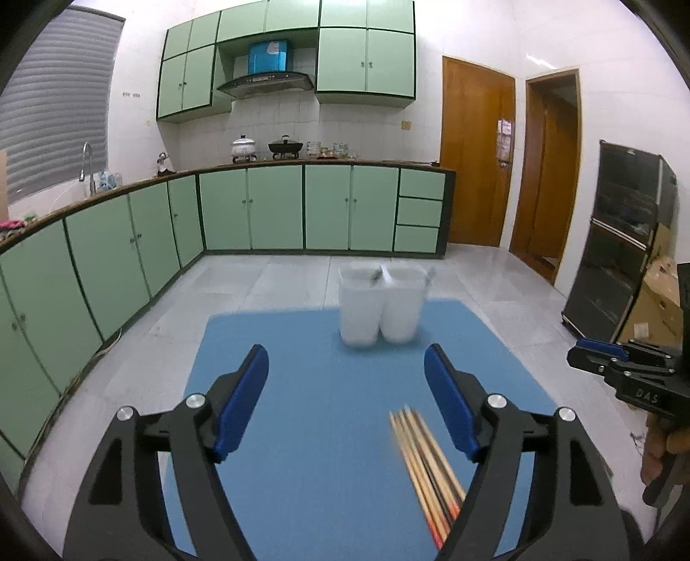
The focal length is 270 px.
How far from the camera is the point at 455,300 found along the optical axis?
61.6cm

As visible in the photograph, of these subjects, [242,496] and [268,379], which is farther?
[268,379]

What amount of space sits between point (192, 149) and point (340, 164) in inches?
67.53

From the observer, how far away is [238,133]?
7.196ft

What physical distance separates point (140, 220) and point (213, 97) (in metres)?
1.310

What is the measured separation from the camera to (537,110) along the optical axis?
1849mm

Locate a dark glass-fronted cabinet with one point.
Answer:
[617,242]

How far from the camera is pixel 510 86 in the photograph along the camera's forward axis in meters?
1.881

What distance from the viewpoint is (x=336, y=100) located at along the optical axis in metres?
1.943

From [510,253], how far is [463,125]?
4.901 ft

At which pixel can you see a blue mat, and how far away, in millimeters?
(302, 432), 300 millimeters

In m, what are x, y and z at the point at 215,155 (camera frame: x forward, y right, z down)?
(2.272, -1.363, -1.322)

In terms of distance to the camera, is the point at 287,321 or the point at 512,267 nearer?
the point at 287,321

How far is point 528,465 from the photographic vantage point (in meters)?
0.224

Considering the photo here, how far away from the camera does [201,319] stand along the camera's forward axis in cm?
133.6

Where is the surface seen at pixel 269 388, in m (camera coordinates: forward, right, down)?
(0.364, -0.116, 0.158)

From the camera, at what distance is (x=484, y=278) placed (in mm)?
1939

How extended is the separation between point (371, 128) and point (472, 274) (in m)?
1.625

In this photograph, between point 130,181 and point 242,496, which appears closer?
point 242,496
